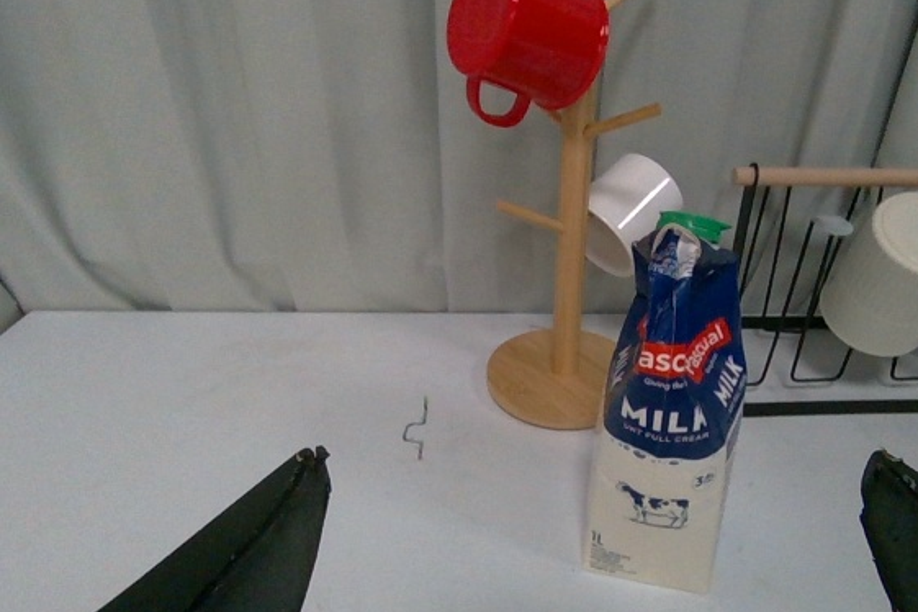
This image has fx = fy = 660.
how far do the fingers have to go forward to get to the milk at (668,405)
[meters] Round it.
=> 0.16 meters
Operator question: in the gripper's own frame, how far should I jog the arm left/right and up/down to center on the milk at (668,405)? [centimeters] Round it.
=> Right by 6 centimeters, down by 11 centimeters
